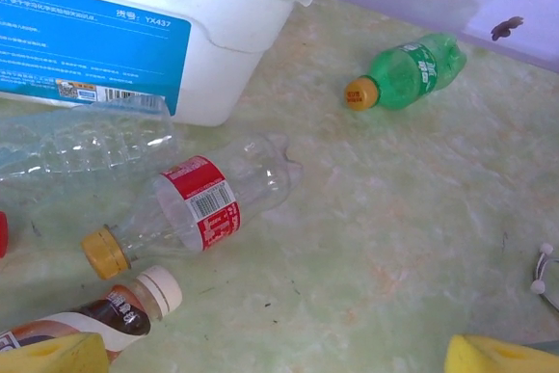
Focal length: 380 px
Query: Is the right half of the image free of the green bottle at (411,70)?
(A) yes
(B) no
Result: (B) no
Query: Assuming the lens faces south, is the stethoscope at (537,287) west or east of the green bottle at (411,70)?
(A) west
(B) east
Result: (A) west
